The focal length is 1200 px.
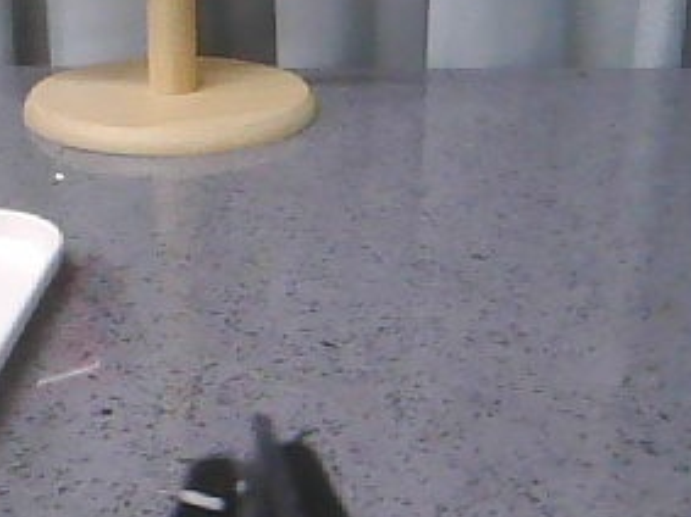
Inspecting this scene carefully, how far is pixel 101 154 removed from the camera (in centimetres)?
54.8

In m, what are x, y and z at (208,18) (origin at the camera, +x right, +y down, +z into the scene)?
(-0.081, -0.143, 0.707)

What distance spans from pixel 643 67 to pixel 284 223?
32.4 cm

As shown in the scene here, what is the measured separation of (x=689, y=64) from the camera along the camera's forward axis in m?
0.727

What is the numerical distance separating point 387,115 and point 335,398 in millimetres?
293

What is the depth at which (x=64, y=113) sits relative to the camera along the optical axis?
570mm

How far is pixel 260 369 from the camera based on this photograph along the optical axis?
362 mm

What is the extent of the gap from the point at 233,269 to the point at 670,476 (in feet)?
0.571

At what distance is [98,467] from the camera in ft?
1.018

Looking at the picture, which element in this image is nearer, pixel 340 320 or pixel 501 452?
pixel 501 452

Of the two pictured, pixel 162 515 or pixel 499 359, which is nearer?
pixel 162 515

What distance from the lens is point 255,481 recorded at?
0.355 ft

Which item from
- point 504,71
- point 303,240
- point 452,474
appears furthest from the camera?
point 504,71

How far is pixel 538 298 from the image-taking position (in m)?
0.416

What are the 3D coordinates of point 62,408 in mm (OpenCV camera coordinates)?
(-80, 43, 337)

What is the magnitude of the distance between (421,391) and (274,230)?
13.4 centimetres

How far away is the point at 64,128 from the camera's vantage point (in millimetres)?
561

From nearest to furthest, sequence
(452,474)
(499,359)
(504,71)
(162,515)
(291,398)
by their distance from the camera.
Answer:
1. (162,515)
2. (452,474)
3. (291,398)
4. (499,359)
5. (504,71)

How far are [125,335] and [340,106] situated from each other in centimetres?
28.4

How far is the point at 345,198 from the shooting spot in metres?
0.500

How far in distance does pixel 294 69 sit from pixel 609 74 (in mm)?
181

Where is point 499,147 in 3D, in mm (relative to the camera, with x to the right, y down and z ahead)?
(72, -52, 572)

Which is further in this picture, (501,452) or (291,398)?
(291,398)
